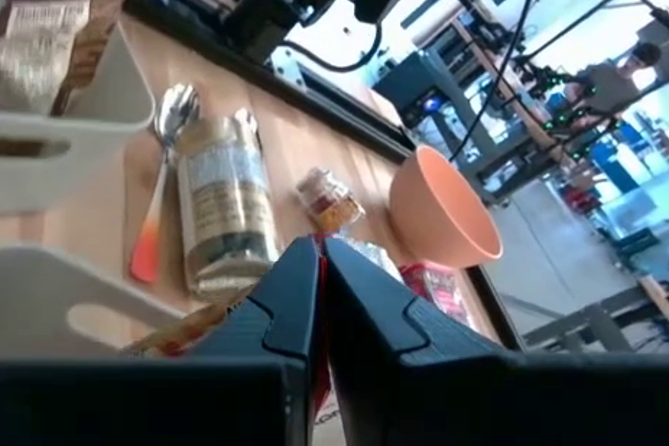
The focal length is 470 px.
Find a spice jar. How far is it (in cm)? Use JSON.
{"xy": [224, 198], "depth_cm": 27.6}
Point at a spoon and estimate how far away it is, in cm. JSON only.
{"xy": [179, 107], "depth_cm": 35.2}
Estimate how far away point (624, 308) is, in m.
2.361
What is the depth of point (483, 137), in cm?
327.6
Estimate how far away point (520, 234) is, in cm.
393.1
